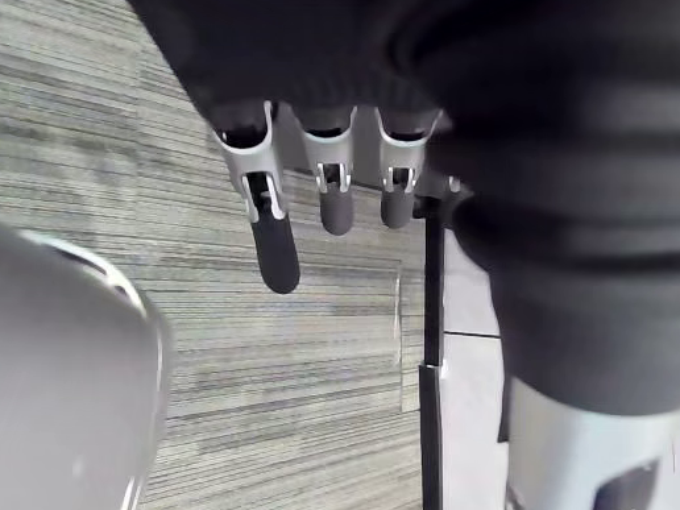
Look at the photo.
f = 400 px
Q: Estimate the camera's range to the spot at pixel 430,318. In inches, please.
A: It's 32.9 in away.
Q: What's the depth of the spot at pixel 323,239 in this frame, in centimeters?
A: Around 70.4 cm.
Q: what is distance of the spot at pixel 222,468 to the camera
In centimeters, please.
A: 59.3 cm or so.
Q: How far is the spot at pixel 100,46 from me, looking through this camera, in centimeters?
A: That's 54.5 cm.
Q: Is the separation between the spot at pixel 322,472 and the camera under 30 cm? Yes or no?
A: No.
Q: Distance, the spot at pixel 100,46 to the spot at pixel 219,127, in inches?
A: roughly 21.9 in
